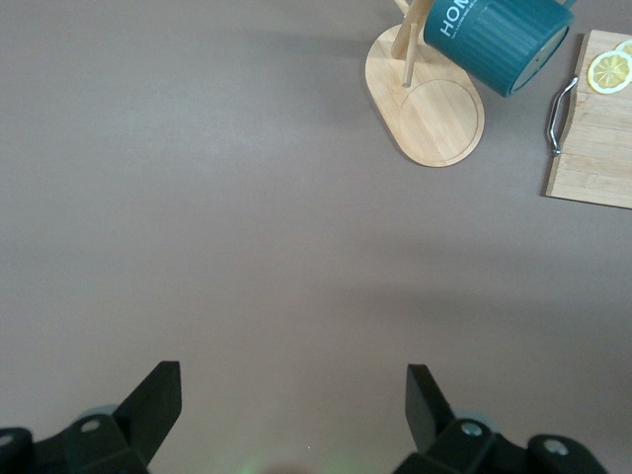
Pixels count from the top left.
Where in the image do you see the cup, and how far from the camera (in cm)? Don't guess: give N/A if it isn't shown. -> <498, 43>, 31.6cm
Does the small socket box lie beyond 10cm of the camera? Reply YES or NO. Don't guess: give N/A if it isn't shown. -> N/A
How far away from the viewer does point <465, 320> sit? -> About 63.3cm.
